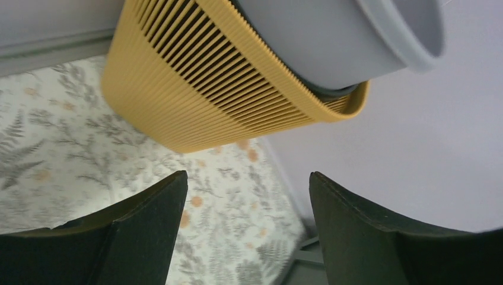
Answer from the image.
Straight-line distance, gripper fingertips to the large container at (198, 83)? 5.1 inches
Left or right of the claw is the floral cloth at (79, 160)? Left
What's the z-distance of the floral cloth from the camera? 13.4 inches
